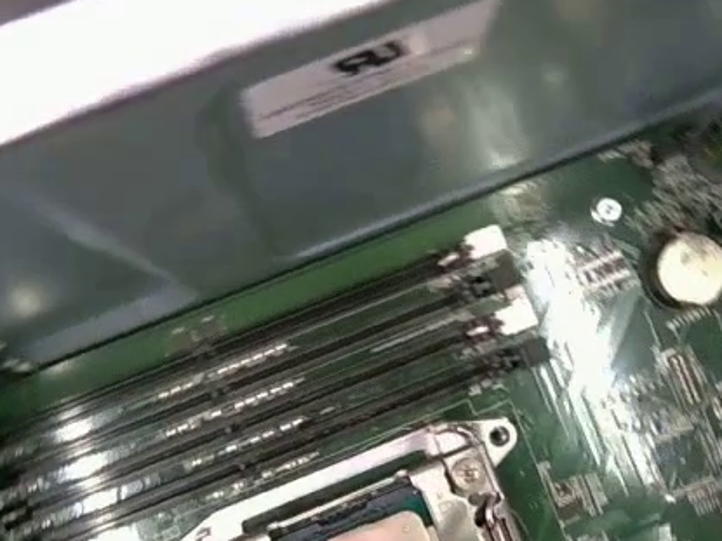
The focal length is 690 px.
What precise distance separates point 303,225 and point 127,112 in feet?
0.28

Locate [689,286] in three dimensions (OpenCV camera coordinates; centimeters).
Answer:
(8.9, 0.4, 18.9)

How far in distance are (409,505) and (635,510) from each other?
6.4 cm

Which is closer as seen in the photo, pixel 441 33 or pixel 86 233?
pixel 441 33

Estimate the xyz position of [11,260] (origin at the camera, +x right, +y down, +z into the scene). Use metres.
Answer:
(-0.052, -0.002, 0.101)

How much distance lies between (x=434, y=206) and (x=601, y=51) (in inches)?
3.08

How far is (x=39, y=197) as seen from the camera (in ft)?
0.27

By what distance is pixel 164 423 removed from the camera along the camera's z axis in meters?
0.18

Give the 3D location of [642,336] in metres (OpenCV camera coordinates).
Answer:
(0.078, 0.019, 0.193)

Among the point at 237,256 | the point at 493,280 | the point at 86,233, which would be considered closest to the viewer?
the point at 86,233

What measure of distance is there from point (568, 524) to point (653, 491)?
0.084 feet

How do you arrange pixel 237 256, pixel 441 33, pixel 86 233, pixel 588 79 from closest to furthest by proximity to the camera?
1. pixel 441 33
2. pixel 86 233
3. pixel 588 79
4. pixel 237 256

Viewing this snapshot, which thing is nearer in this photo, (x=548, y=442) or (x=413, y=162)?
(x=413, y=162)

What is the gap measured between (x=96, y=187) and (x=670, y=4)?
0.280 ft

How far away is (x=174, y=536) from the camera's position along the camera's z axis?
17.7cm

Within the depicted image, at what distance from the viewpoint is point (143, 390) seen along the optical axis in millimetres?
181

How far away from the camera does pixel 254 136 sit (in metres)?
0.09

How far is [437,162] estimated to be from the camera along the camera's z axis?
0.14 metres

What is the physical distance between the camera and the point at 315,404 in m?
0.18

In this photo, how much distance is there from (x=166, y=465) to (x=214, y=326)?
39 millimetres

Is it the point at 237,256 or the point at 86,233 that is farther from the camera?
the point at 237,256

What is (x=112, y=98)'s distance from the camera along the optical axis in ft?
0.22

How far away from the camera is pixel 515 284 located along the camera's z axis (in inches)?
6.93
